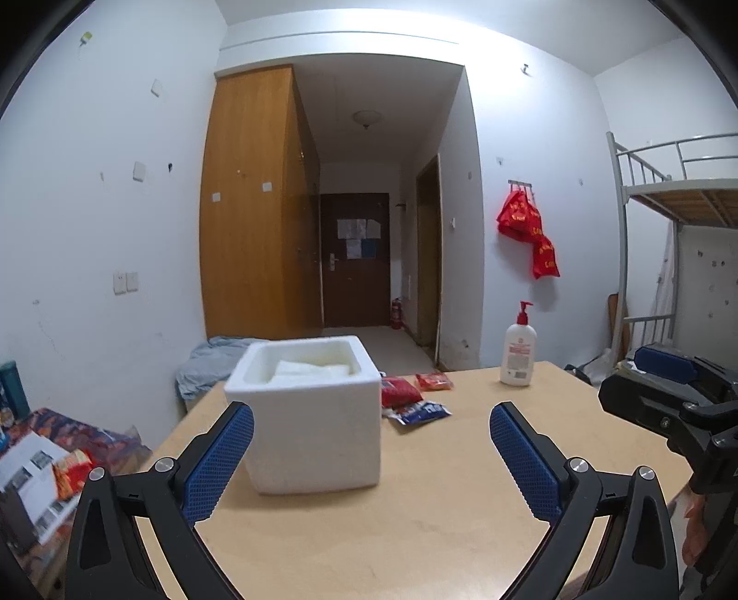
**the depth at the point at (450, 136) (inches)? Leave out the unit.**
76.6

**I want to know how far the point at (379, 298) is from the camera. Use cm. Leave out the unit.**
437.4

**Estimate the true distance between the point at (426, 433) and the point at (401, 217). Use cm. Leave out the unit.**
403.1

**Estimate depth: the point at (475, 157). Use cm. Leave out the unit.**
161.5

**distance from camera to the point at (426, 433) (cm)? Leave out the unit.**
45.7

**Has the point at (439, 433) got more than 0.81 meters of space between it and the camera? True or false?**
False

